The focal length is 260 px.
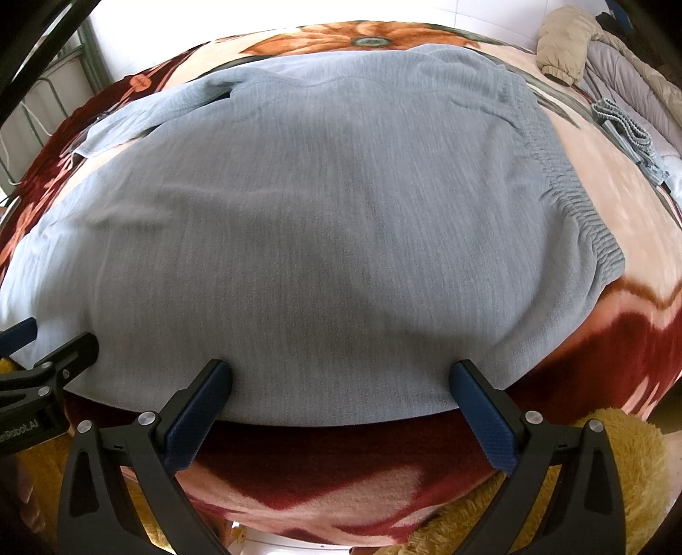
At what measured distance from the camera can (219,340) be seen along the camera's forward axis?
99 millimetres

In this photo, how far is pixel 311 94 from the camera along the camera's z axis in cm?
13.3

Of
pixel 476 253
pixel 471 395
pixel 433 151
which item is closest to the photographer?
pixel 471 395

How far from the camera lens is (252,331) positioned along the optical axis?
99mm

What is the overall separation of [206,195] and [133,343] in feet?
0.273

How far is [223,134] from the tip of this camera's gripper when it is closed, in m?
0.152

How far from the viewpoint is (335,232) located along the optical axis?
106 millimetres

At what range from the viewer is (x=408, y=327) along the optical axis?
100mm

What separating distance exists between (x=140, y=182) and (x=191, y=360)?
0.425 ft

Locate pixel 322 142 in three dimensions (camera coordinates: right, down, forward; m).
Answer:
(-0.010, -0.075, 0.121)

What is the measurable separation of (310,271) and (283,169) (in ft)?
0.177

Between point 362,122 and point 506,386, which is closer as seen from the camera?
point 506,386

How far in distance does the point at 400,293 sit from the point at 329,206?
48mm

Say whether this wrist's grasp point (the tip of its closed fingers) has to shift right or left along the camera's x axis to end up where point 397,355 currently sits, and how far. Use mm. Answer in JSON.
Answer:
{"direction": "right", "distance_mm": 20}

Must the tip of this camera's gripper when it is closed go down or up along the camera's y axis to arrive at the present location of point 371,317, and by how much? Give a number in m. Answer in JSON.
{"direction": "up", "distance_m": 0.025}

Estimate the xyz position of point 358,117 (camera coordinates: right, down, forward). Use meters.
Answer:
(0.010, -0.100, 0.132)

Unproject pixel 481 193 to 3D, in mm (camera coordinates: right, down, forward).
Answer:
(69, -46, 111)

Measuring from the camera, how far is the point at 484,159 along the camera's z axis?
4.64 inches

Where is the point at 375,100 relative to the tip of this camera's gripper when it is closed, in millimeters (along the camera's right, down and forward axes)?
(20, -154, 5)

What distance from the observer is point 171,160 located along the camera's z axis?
0.437ft

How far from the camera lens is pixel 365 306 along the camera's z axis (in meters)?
0.100

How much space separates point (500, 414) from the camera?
6.4 cm

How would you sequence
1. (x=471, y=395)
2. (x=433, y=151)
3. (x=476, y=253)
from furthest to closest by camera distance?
(x=433, y=151)
(x=476, y=253)
(x=471, y=395)

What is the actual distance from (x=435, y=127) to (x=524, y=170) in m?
0.060

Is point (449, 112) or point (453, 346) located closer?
point (453, 346)

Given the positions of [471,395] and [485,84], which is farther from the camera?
[485,84]

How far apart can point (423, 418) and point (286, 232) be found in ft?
0.315
